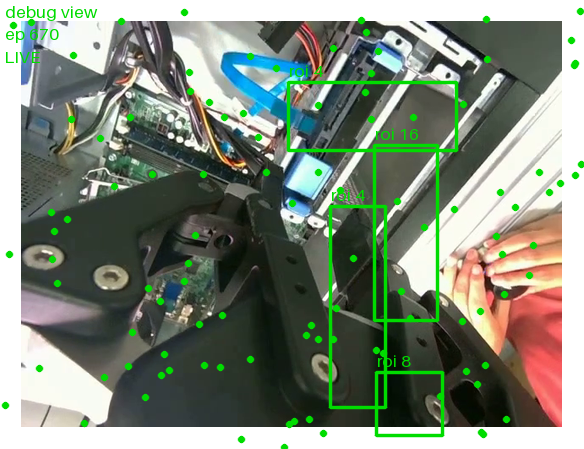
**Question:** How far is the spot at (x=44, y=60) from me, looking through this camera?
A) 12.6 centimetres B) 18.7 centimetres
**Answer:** B)

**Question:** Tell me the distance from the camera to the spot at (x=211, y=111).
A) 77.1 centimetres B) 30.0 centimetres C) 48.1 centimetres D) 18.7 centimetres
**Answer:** B)

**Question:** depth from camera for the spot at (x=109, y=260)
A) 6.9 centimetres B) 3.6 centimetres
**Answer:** A)

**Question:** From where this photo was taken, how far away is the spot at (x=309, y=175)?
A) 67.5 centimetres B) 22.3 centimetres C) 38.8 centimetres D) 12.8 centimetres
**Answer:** B)

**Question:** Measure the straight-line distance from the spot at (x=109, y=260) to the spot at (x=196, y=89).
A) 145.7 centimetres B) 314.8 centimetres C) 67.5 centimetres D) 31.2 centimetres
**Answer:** D)

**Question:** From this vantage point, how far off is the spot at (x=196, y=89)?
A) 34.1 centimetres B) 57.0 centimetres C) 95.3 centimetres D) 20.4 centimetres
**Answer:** A)

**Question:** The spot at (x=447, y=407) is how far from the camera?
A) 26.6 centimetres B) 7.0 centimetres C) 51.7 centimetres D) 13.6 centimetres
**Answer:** B)

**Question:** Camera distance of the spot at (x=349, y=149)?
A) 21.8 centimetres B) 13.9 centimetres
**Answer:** A)

